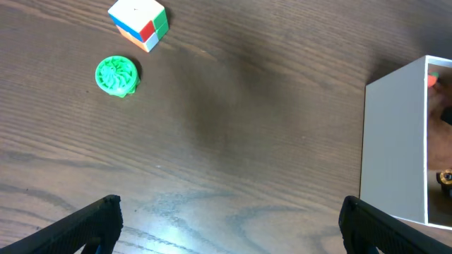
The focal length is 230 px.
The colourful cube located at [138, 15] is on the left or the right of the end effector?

left

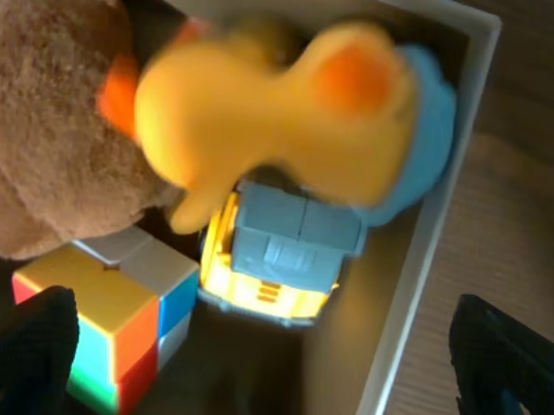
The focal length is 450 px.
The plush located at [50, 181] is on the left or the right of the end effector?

left

